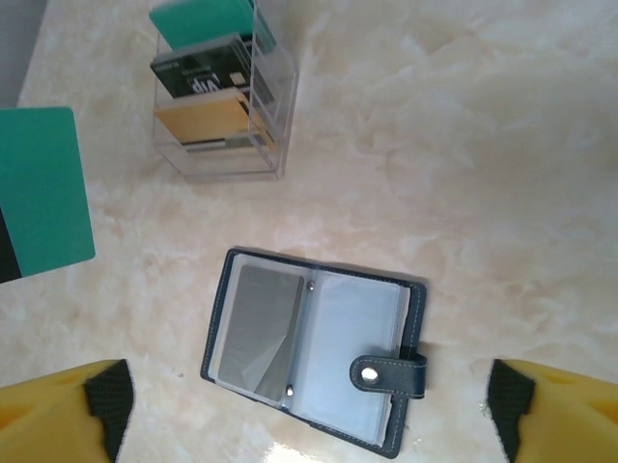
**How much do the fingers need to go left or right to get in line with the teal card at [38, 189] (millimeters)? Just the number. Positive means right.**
-124

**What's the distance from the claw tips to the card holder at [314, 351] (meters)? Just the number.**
0.162

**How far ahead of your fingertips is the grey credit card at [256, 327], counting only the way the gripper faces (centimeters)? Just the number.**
14.6

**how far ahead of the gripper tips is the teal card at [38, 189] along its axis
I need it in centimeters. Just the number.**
9.5

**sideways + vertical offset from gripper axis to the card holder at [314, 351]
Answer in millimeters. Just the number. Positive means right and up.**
3, -105

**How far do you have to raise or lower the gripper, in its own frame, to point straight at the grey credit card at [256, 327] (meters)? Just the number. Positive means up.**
-0.104

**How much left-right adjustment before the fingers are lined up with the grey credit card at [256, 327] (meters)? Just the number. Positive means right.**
-0.038

